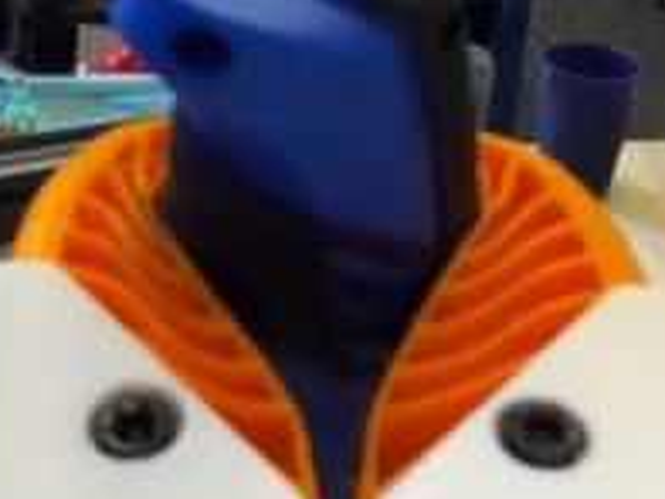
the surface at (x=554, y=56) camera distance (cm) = 94.3
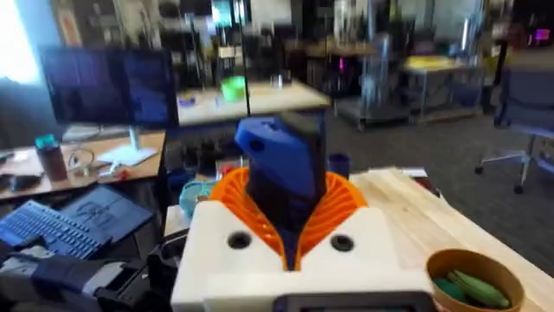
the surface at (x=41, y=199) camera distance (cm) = 134.4
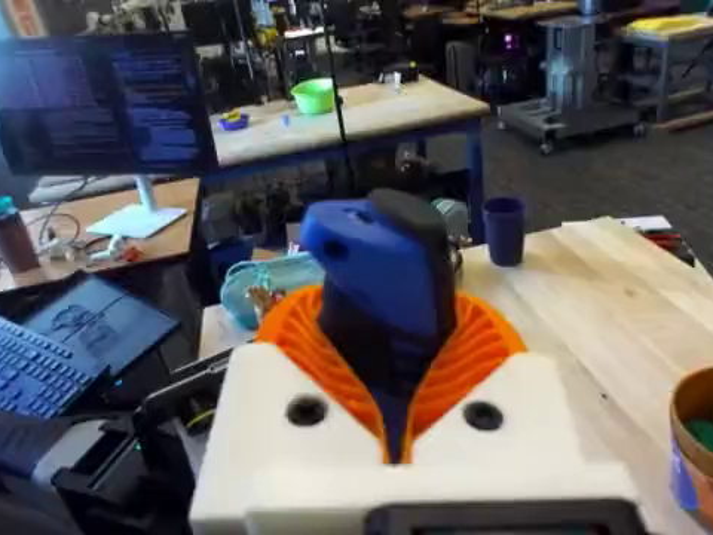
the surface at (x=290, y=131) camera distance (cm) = 232.4
